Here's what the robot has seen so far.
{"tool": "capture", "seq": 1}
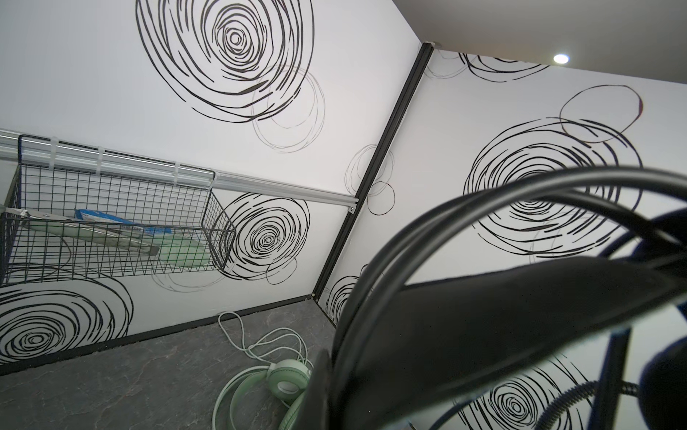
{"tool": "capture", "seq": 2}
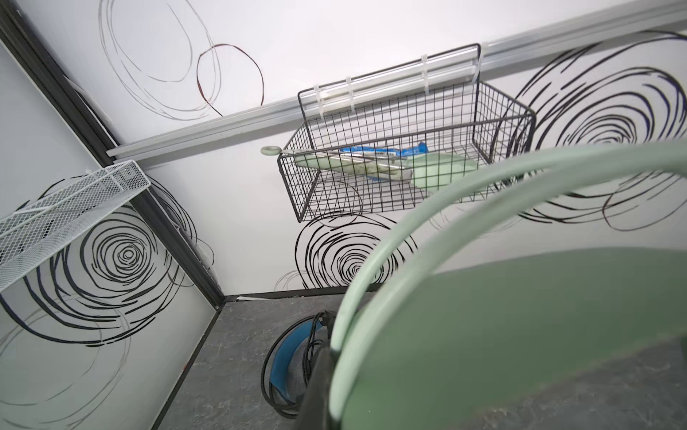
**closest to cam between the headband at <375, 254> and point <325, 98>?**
The headband at <375, 254>

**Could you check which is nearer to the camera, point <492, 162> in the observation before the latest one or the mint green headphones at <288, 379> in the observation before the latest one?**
The mint green headphones at <288, 379> in the observation before the latest one

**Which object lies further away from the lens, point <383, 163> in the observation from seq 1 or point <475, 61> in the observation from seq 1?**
Point <383, 163> in the observation from seq 1

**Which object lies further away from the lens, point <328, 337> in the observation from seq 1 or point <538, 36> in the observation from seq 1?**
Point <328, 337> in the observation from seq 1

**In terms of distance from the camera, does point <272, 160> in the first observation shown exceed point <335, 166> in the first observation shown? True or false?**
False

